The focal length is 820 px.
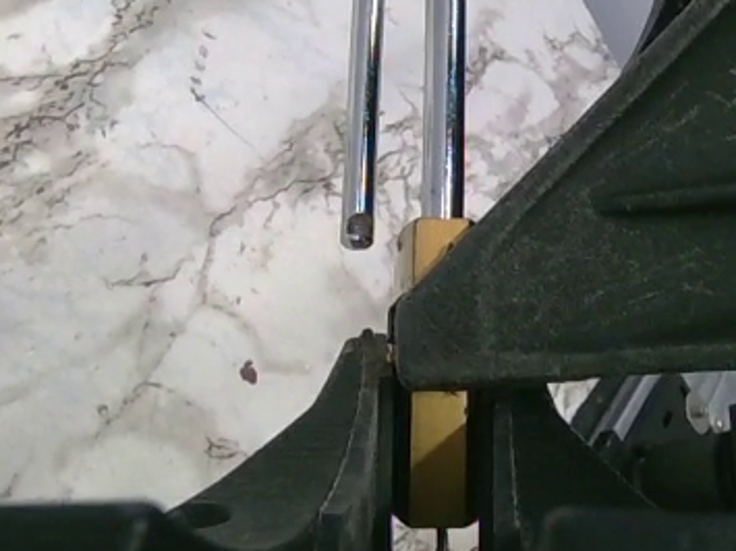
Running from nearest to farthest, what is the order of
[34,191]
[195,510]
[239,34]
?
[195,510] → [34,191] → [239,34]

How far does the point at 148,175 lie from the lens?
1.101 feet

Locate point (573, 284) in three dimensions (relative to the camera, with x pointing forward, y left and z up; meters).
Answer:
(0.111, -0.029, -0.001)

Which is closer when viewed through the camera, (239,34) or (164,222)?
(164,222)

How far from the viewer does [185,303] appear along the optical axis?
329 millimetres

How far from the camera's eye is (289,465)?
9.1 centimetres

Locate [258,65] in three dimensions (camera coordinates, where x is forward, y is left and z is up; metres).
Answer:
(0.390, 0.051, 0.099)

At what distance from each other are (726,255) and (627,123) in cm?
2.3

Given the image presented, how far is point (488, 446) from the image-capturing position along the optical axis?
9.4 cm

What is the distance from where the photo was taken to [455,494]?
0.08 meters

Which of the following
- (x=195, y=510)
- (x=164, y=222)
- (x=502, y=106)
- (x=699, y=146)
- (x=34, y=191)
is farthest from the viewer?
(x=502, y=106)

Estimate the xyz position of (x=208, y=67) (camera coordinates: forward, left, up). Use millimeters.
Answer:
(370, 69, 92)

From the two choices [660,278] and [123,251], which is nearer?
[660,278]

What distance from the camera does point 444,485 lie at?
0.383ft

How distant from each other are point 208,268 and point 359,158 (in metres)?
0.18

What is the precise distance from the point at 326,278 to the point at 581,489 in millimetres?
302

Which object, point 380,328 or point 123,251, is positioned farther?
point 380,328

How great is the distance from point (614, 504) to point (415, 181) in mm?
370

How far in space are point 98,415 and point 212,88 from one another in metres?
0.15

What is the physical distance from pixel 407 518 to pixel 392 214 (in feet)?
1.10

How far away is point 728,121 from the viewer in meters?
0.11

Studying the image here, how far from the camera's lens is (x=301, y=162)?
1.276 feet

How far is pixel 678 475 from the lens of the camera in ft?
1.47
